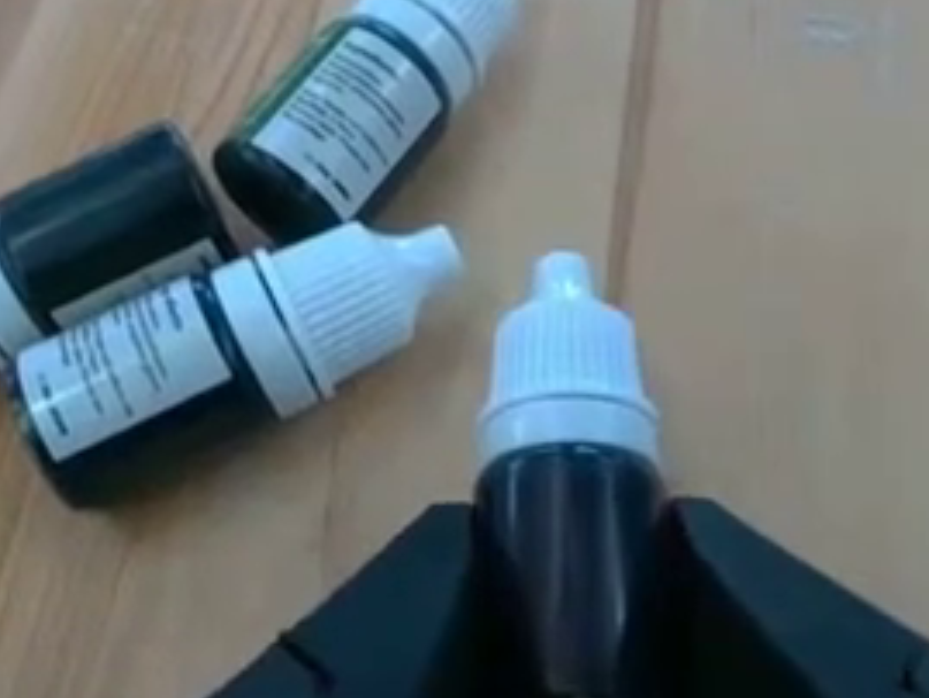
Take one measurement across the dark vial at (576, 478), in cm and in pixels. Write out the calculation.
True size ≈ 1.6 cm
Endpoints: (482, 472), (662, 484)
Size in pixels = √((662 - 482)² + (484 - 472)²) = 180 px
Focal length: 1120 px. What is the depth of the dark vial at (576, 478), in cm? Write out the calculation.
Depth = focal length · true size / size in pixels = 1120 · 1.6 / 180 = 10.0 cm
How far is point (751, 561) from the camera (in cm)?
9.0
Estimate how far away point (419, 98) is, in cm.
12.8
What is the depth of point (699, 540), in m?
0.095
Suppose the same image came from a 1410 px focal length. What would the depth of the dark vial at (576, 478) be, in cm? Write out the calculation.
Depth = focal length · true size / size in pixels = 1410 · 1.6 / 180 = 12.5 cm
